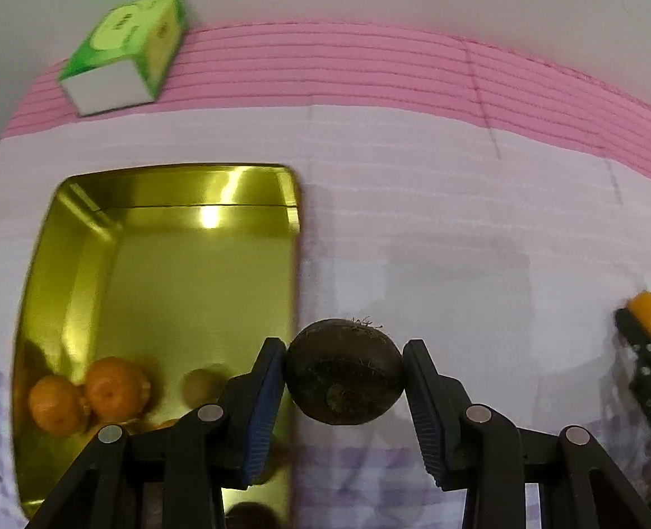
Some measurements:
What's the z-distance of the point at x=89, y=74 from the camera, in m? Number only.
0.218
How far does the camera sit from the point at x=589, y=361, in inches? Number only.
7.3
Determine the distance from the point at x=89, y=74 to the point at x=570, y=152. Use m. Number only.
0.449
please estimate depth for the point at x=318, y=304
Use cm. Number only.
20.3
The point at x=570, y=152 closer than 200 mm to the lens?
no
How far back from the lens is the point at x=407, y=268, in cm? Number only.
21.2
